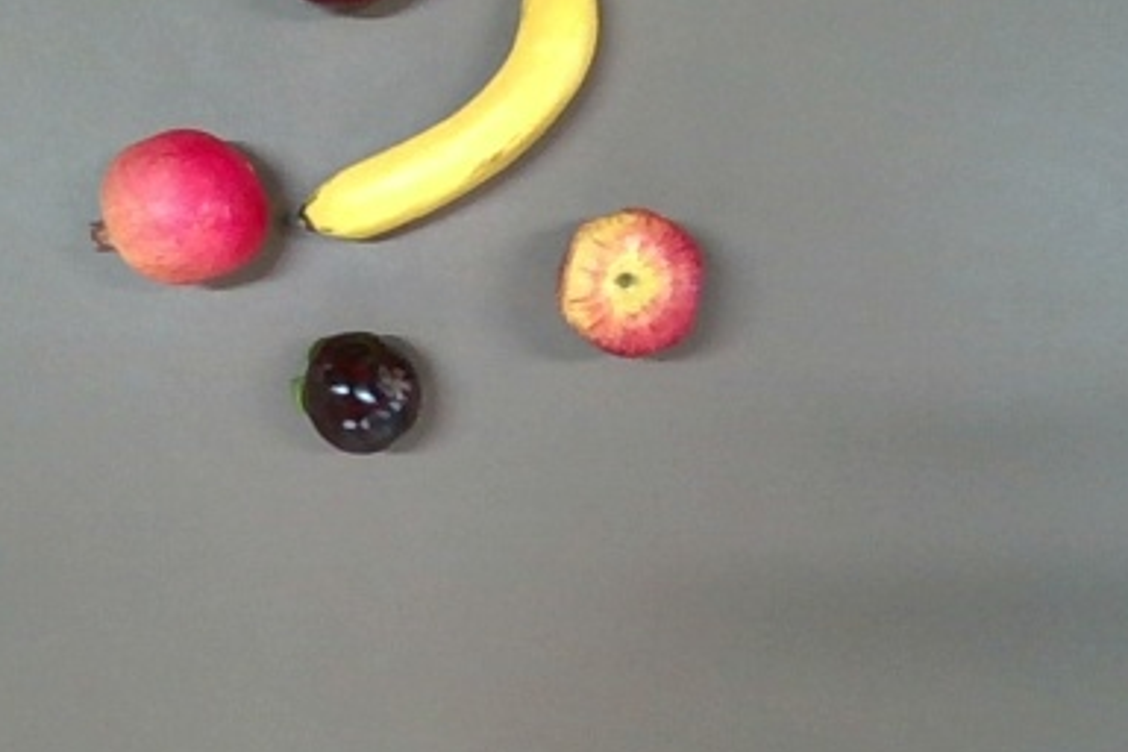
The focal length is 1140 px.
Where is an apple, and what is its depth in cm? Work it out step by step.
Pixel: (633, 286)
Edge pixels: (561, 268), (703, 296)
Span in pixels = √((703 - 561)² + (296 - 268)²) = 145 px
Physical span ≈ 6.7 cm
Distance from the camera = focal length · physical span / span in pixels = 1140 · 6.7 / 145 = 52.7 cm
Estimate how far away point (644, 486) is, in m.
0.600
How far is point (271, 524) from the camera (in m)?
0.623
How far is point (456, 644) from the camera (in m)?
0.622
